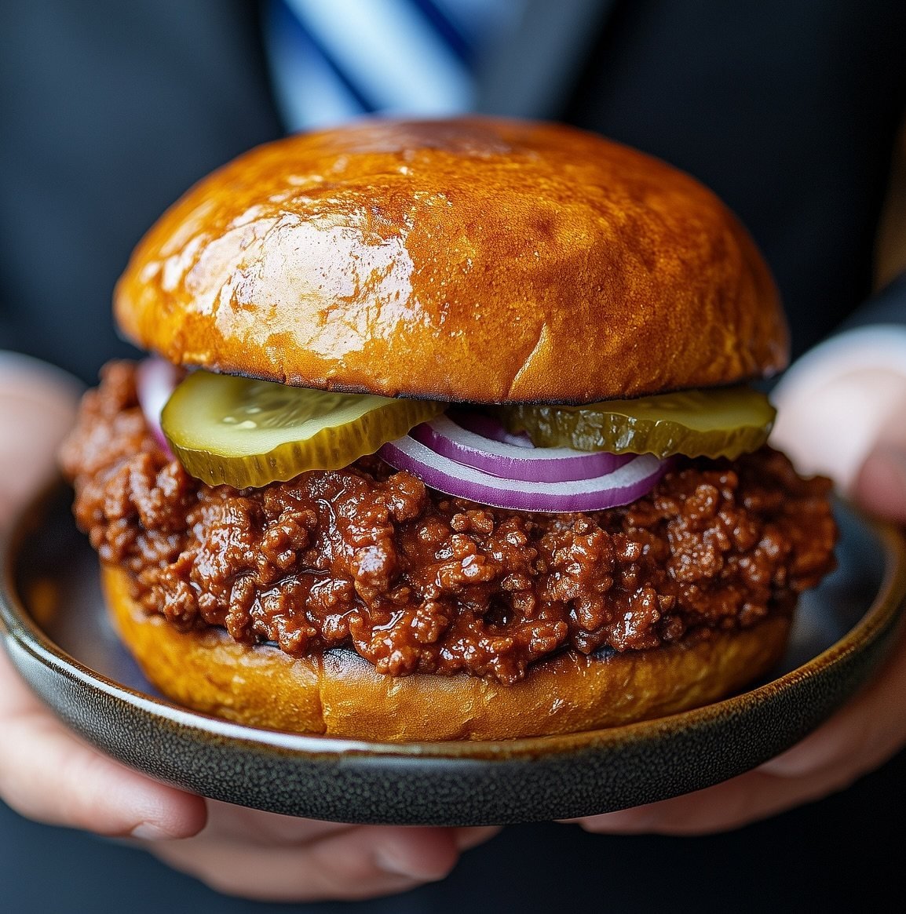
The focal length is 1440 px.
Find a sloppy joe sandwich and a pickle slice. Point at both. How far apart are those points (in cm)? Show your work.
Sloppy joe sandwich: pixel (446, 442), depth ≈ 23.9 cm
Pickle slice: pixel (276, 428), depth ≈ 23.4 cm
Offset in the image plane ≈ 2.8 cm
Depth offset = 23.9 - 23.4 = 0.5 cm
Distance = sqrt(offset in the image plane^2 + depth offset^2) = sqrt(2.8^2 + 0.5^2) = 2.8 cm
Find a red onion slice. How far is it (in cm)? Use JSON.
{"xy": [523, 490], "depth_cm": 23.8}
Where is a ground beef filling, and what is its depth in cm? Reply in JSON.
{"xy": [440, 555], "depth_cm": 23.6}
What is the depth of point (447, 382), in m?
0.224
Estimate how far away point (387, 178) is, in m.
0.236
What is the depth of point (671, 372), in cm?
23.7
